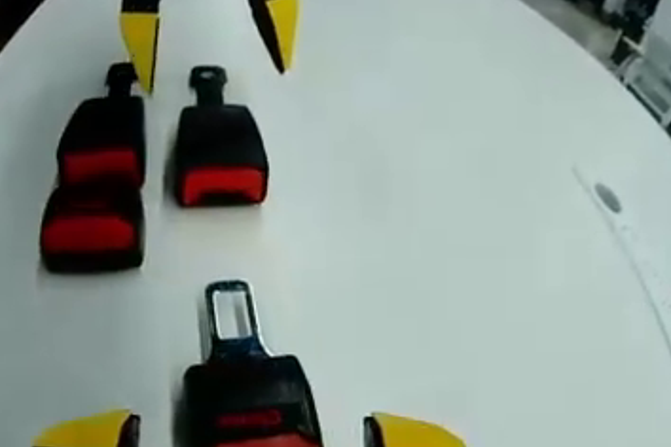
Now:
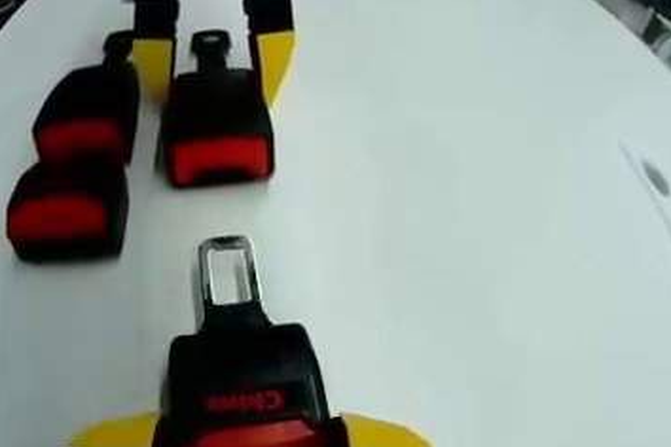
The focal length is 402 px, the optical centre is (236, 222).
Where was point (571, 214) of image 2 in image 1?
[525, 231]
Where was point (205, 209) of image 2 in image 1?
[208, 229]
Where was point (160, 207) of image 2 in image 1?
[169, 225]
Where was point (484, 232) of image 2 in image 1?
[445, 247]
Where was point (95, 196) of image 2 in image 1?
[122, 215]
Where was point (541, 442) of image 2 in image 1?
[501, 420]
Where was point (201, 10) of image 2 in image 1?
[195, 48]
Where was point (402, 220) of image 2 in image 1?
[375, 238]
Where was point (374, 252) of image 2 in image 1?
[352, 264]
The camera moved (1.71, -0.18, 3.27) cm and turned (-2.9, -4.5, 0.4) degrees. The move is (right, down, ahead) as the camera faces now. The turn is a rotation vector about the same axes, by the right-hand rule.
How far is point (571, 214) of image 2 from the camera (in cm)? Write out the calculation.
Same point in image 1: (525, 231)
Lens distortion: too large to triangulate
Depth: about 18.8 cm
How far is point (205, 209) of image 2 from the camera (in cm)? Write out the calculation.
Same point in image 1: (208, 229)
Lens distortion: small
With the camera's turn undone = (208, 229) rotated by (2.9, 4.5, -0.4) degrees = (240, 209)
Parallax in x = 240 - 205 = 35 px
Pixels from centre = 240 - 236 = 4 px
Depth = (focal length * move right - pixels from centre * move ahead) / parallax = (402 * 1.71 - 4 * 3.27) / 35 = (687.42 - 13.08) / 35 = 674.34 / 35 = 19.3 cm
